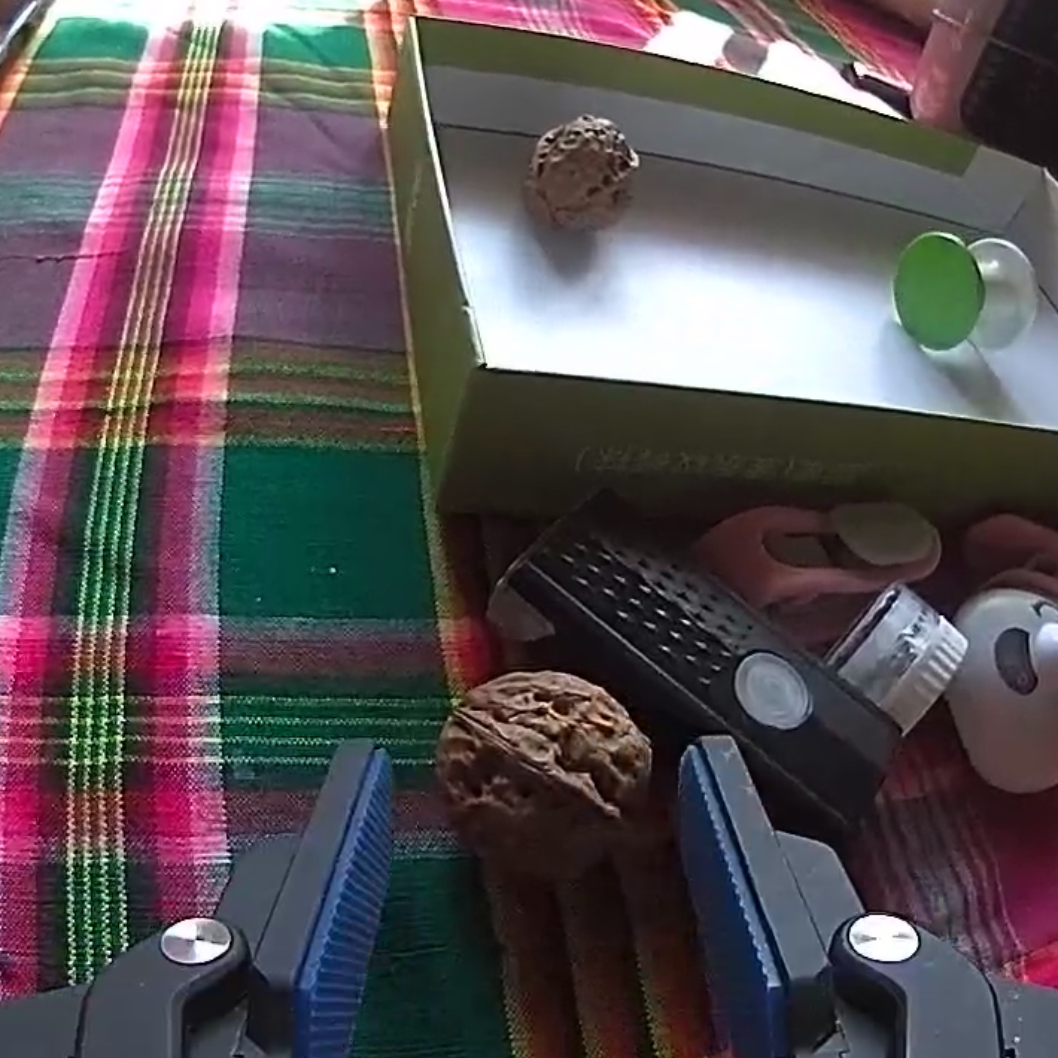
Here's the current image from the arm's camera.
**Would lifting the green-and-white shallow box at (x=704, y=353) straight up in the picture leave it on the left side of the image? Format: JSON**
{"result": "no"}

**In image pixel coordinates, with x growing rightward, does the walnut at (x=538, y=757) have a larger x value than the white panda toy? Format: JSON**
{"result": "no"}

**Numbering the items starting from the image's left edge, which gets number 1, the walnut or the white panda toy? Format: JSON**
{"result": "the walnut"}

